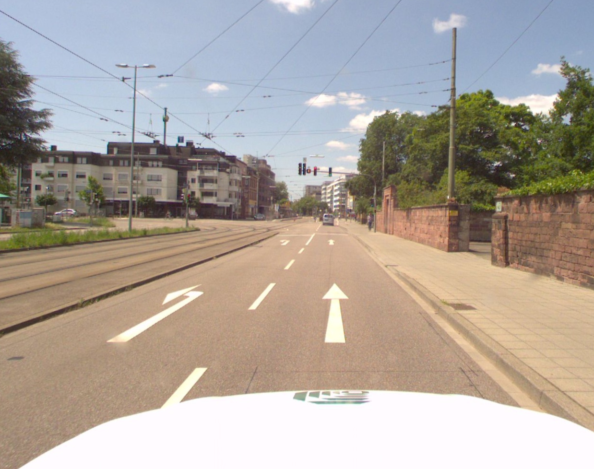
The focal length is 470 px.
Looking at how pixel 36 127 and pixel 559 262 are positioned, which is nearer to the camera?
pixel 559 262

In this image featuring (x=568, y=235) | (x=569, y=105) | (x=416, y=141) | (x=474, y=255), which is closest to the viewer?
(x=568, y=235)

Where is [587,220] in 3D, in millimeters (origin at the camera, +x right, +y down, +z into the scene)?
(5763, -279, 8848)

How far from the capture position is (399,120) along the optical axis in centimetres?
5355

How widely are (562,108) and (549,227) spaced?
106ft

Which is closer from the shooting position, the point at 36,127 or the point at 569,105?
the point at 569,105

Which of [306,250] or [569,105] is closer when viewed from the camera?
[306,250]

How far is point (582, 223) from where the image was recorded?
9.00m

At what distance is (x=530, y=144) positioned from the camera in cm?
4077

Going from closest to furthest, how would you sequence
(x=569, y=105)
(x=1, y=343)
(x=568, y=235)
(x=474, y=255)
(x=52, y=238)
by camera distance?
(x=1, y=343) < (x=568, y=235) < (x=474, y=255) < (x=52, y=238) < (x=569, y=105)

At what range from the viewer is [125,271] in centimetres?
1281

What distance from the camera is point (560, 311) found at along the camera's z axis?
258 inches

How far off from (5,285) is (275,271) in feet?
20.4

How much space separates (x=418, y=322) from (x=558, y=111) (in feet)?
127

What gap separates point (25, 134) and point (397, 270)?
50128mm

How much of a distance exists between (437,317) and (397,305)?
38.7 inches

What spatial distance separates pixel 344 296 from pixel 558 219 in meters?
5.30

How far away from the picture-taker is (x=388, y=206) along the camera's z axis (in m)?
39.6

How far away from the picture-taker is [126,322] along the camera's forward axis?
273 inches

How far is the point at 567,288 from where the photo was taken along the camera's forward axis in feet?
28.1

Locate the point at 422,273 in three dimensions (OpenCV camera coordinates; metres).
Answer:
(3.11, 0.92, 11.21)

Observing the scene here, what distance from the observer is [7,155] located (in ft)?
156

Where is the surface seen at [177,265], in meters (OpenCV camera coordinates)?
(-3.47, 0.90, 14.09)
